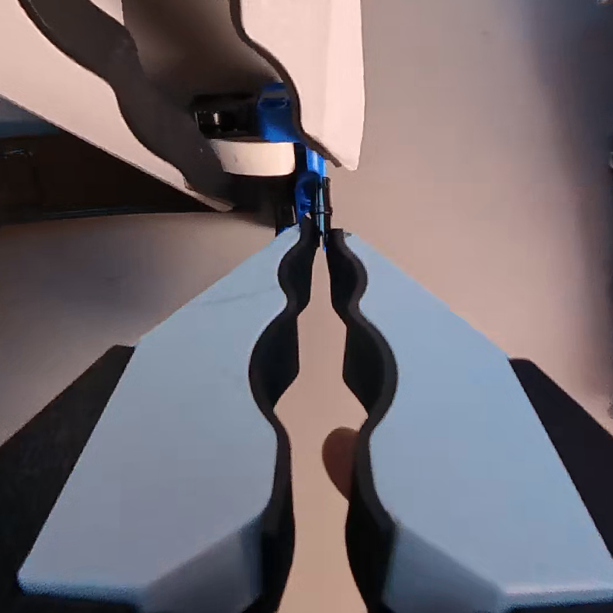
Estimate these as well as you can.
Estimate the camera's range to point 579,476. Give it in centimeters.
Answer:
7.5 centimeters
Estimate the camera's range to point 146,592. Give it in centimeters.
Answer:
6.4 centimeters
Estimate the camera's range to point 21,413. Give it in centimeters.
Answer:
20.3 centimeters
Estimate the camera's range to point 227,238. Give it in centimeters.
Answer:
17.8 centimeters
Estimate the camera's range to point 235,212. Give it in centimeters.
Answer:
17.5 centimeters
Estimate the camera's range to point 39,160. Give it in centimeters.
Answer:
16.3 centimeters
